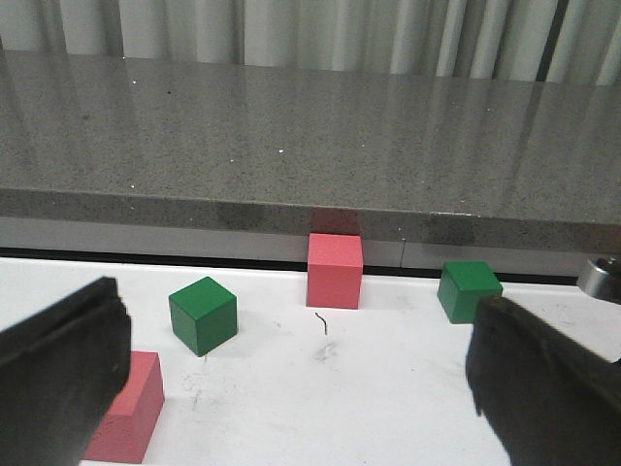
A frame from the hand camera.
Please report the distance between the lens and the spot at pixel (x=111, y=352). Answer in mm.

about 92 mm

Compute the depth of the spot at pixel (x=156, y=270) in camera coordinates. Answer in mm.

about 580 mm

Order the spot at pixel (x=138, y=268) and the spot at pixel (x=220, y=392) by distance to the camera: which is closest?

the spot at pixel (x=220, y=392)

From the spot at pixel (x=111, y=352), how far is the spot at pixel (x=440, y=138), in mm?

about 713 mm

